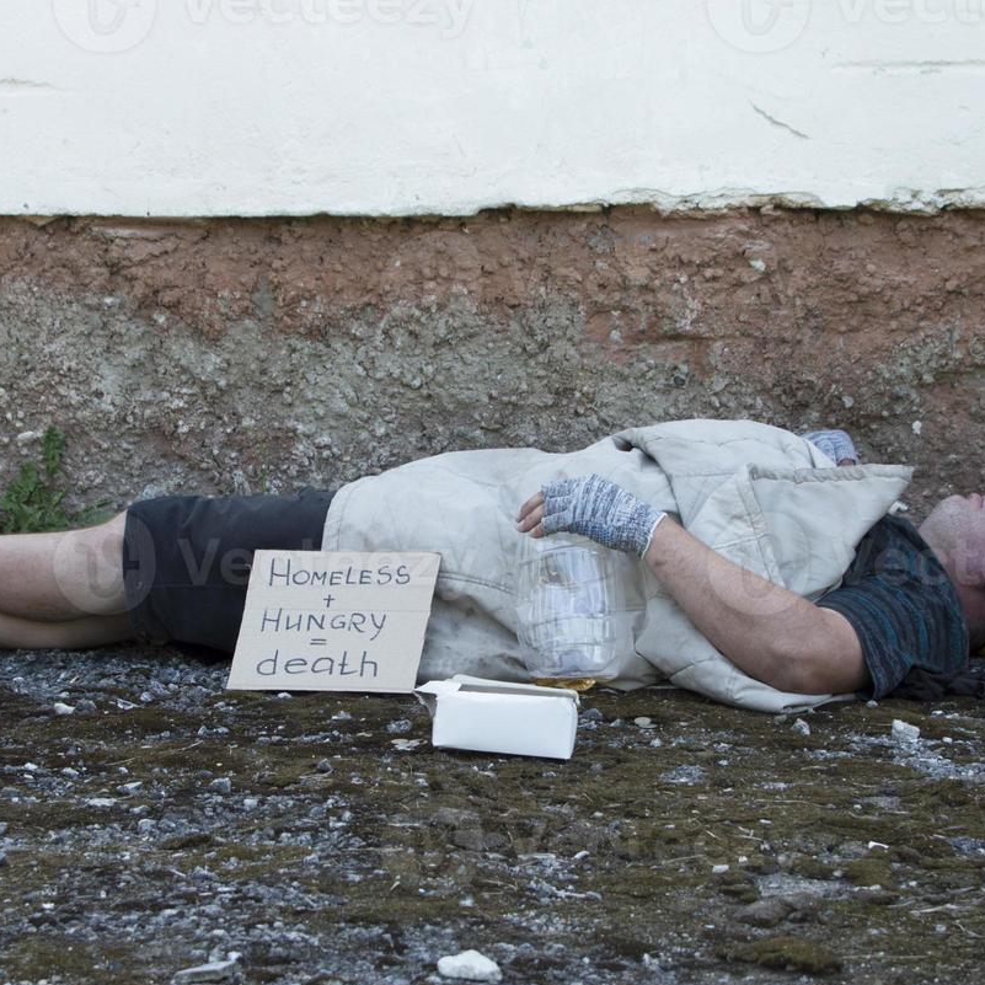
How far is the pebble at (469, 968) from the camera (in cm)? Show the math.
Edges: (436, 963), (501, 970)
True span ≈ 8.2 cm
Apparent span = √((501 - 436)² + (970 - 963)²) = 65 px
Focal length ≈ 1720 px
Distance from the camera = focal length · true span / apparent span = 1720 · 8.2 / 65 = 217.0 cm
